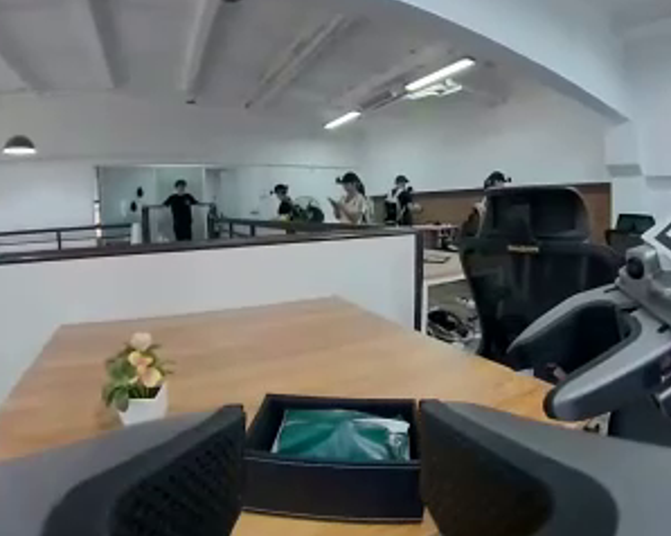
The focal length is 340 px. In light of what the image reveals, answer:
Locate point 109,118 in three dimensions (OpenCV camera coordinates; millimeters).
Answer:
(-3739, -2401, 4619)

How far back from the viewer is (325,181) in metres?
6.09

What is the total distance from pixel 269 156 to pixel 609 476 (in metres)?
6.00

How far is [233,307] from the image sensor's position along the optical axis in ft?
3.98

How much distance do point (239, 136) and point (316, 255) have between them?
16.080 feet

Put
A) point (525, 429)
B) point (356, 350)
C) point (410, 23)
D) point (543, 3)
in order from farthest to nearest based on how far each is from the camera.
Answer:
point (543, 3)
point (410, 23)
point (356, 350)
point (525, 429)

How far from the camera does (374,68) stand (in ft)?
15.57

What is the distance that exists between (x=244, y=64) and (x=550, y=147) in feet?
15.45

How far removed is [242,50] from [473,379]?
5.21 m

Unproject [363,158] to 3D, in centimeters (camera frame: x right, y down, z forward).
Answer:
(54.0, -207.1, 620.1)

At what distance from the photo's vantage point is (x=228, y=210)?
5557mm

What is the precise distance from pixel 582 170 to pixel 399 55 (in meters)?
2.98

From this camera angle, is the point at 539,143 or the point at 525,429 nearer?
the point at 525,429

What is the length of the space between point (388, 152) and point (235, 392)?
577.8 centimetres

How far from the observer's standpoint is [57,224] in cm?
454.8

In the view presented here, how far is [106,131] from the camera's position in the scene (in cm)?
464.6

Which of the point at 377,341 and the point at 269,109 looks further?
the point at 269,109

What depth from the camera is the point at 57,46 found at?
10.727 feet

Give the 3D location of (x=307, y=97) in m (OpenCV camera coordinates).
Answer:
(-0.504, -3.050, 5.609)

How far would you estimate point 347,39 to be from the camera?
3.90 meters

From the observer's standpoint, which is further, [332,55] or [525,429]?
[332,55]

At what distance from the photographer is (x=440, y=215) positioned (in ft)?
16.84

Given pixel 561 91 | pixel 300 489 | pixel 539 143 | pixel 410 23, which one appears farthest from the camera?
pixel 539 143
